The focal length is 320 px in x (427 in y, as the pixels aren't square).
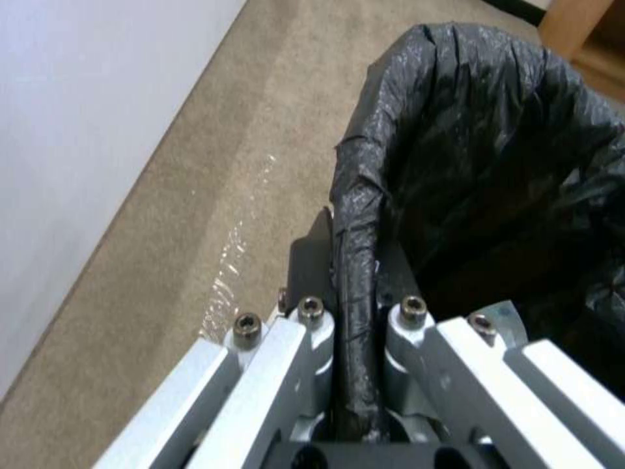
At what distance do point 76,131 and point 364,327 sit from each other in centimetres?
45.4

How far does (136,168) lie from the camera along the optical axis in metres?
0.55

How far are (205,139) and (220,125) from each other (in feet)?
0.15

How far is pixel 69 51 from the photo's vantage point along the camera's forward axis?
0.36 m

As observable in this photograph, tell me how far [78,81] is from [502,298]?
1.576ft

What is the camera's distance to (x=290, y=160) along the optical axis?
0.69m

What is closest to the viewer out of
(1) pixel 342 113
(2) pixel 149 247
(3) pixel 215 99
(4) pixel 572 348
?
(4) pixel 572 348

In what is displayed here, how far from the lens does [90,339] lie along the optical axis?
44.5 centimetres

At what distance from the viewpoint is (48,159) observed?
0.36 meters

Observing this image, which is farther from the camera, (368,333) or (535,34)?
(535,34)

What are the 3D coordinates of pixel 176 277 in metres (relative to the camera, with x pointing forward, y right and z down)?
(0.515, -0.223, 0.054)

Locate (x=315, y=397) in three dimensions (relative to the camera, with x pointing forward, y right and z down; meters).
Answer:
(0.089, 0.001, 0.034)

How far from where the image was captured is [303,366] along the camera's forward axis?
0.08m

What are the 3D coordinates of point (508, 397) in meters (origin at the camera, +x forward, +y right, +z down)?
(0.060, 0.037, 0.023)

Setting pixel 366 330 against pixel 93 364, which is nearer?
pixel 366 330

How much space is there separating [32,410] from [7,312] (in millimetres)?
105

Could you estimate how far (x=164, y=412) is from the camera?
0.06 m

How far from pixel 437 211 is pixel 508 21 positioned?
60.19 inches

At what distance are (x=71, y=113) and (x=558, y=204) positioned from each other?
491mm

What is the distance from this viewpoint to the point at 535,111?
15.9 centimetres

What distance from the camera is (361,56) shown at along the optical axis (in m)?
0.95

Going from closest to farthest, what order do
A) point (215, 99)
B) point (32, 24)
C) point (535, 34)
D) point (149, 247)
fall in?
point (32, 24), point (149, 247), point (215, 99), point (535, 34)

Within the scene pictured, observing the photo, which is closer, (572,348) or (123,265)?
(572,348)
